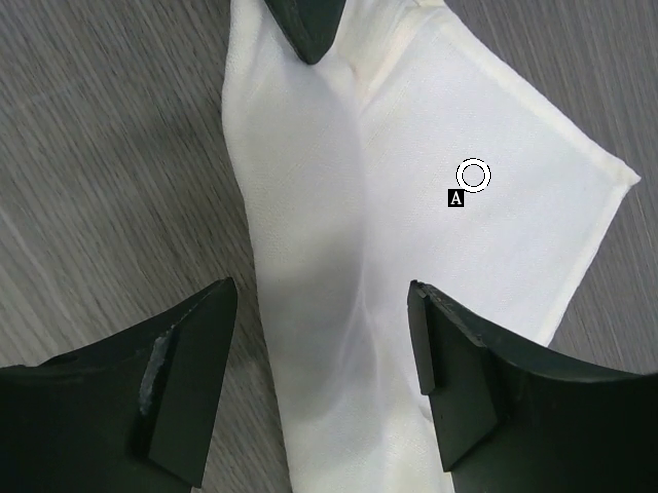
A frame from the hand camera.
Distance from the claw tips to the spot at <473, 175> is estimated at 108 millimetres.
